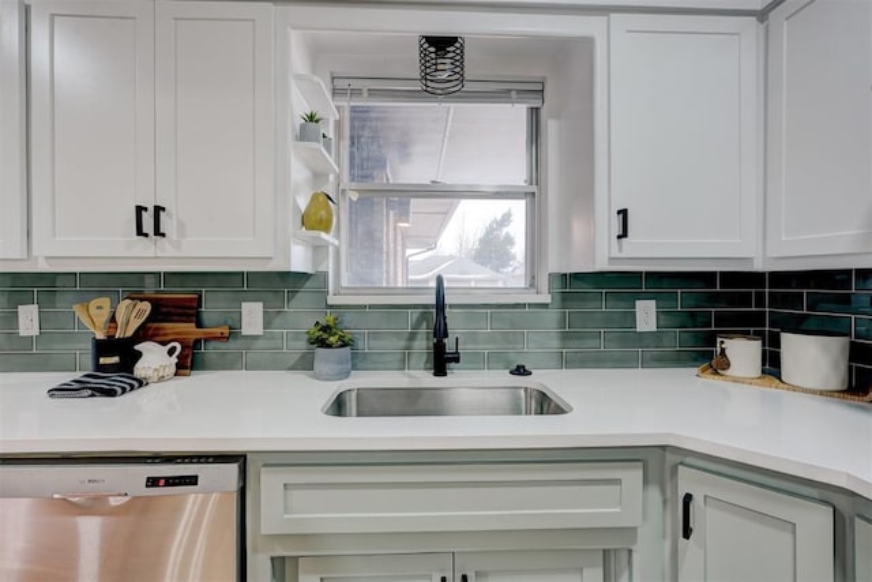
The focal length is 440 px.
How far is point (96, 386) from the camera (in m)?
1.35
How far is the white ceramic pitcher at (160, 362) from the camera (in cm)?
153.7
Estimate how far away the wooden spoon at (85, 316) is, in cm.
156.2
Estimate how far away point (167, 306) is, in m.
1.69
